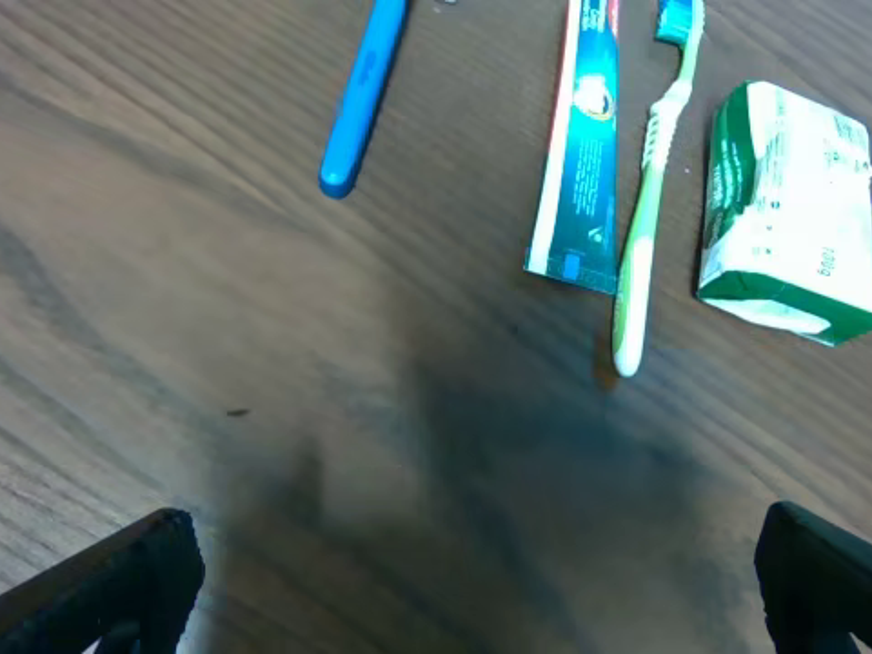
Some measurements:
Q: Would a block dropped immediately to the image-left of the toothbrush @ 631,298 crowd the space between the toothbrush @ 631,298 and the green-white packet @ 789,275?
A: no
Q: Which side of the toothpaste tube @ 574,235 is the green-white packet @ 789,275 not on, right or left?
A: left
